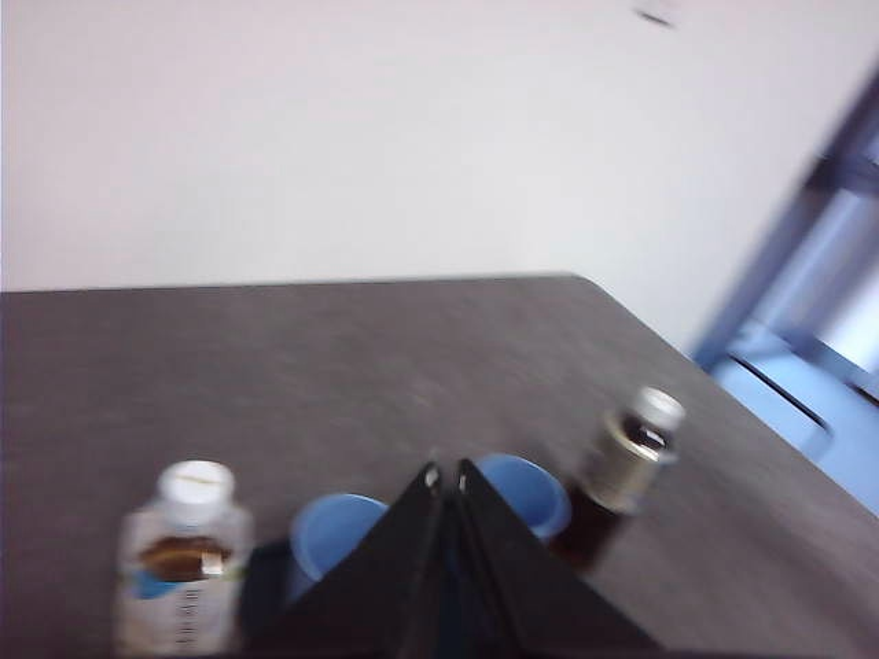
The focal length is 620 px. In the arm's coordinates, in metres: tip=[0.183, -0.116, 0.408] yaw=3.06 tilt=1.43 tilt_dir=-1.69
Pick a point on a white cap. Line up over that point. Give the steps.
White cap: at (197, 488)
Spot straight below the gripper: below the picture
Error right in the picture: about -0.089 m
Error up in the picture: about 0.149 m
Picture right, in the arm's axes = (cos(yaw), sin(yaw)) = (cos(3.06), sin(3.06)) = (-0.997, 0.082)
Picture up, in the arm's axes = (-sin(yaw), cos(yaw)) = (-0.082, -0.997)
Move = error right * picture right + error up * picture up = -0.089 * (-0.997, 0.082) + 0.149 * (-0.082, -0.997) = (0.077, -0.156) m
Goal = tip + move = (0.183, -0.116) + (0.077, -0.156) = (0.260, -0.272) m
Distance to move = sqrt(0.077^2 + (-0.156)^2) = 0.174 m
Already lined up (within 0.02 m)? 0.174 >= 0.02, so no
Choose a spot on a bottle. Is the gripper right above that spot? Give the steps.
Bottle: at (187, 542)
Spot straight below the gripper: below the picture
Error right in the picture: about -0.089 m
Error up in the picture: about 0.140 m
Picture right, in the arm's axes = (cos(yaw), sin(yaw)) = (cos(3.06), sin(3.06)) = (-0.997, 0.082)
Picture up, in the arm's axes = (-sin(yaw), cos(yaw)) = (-0.082, -0.997)
Move = error right * picture right + error up * picture up = -0.089 * (-0.997, 0.082) + 0.140 * (-0.082, -0.997) = (0.077, -0.147) m
Goal = tip + move = (0.183, -0.116) + (0.077, -0.147) = (0.260, -0.263) m
Distance to move = sqrt(0.077^2 + (-0.147)^2) = 0.166 m
Lined up (within 0.02 m)? 0.166 >= 0.02, so no
